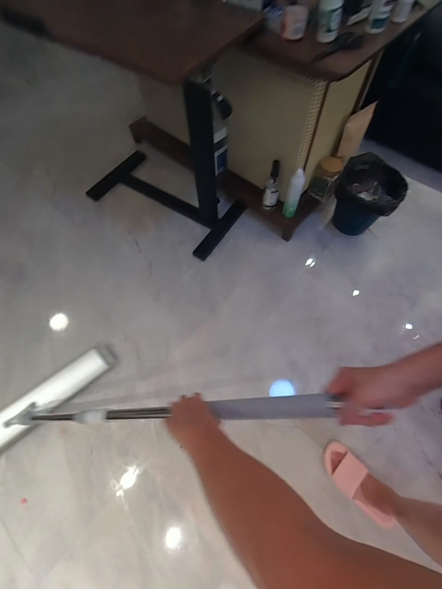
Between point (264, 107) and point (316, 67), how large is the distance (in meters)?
0.252

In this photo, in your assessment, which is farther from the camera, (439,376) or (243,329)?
(243,329)

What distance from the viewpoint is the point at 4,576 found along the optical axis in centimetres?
84.5

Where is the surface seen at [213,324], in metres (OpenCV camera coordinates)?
(-0.030, 0.122, 1.086)

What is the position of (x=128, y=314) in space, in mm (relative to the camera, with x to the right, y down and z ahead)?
(-384, 80, 1112)

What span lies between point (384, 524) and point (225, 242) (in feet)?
3.758

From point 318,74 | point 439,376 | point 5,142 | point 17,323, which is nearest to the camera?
point 439,376

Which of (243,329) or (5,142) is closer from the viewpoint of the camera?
(243,329)

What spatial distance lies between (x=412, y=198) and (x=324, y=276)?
67.7cm

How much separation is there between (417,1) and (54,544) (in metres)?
1.951

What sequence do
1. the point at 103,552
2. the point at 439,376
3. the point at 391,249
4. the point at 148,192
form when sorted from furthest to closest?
1. the point at 148,192
2. the point at 391,249
3. the point at 103,552
4. the point at 439,376

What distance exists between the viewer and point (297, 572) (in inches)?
7.14

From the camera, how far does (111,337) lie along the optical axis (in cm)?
107.3

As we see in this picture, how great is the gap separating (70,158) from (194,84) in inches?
39.30

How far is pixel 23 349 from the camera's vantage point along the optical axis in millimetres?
1055

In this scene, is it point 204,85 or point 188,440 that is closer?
point 188,440

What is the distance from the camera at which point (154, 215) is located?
53.67 inches

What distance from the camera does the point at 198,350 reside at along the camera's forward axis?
1057 millimetres

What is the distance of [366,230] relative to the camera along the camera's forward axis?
1287mm

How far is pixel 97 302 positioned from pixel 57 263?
0.967ft

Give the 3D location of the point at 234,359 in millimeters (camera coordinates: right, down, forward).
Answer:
(55, 251, 1042)

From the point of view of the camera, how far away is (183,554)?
0.838 m

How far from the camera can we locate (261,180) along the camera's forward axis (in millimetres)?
1272
